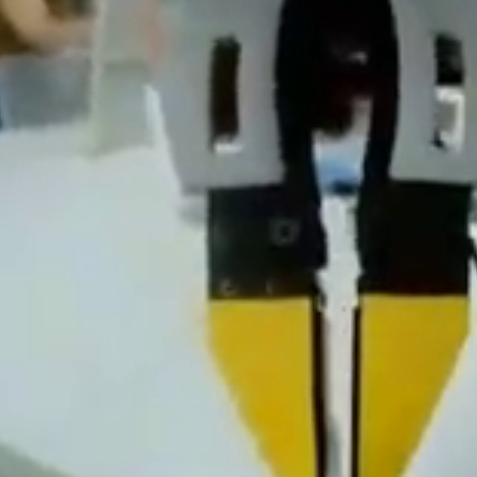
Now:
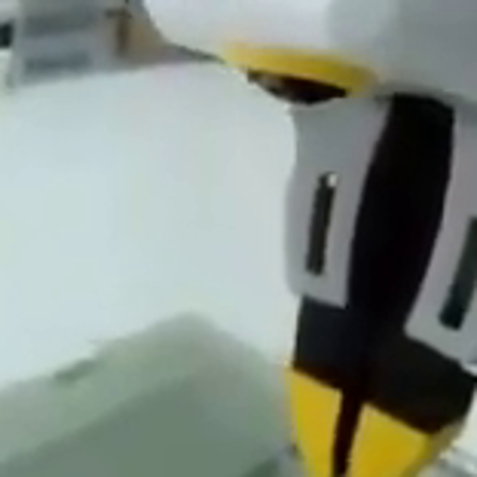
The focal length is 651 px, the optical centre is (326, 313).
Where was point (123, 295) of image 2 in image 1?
out of view
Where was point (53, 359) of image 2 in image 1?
out of view
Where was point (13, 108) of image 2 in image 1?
out of view
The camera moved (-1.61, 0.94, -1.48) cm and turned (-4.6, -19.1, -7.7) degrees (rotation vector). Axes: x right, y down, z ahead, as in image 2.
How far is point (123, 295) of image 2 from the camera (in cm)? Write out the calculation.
Match in image 1: out of view, so can't triangulate
Depth ≈ 45.1 cm
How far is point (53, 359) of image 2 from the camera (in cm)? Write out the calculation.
Match in image 1: out of view, so can't triangulate
Depth ≈ 37.7 cm
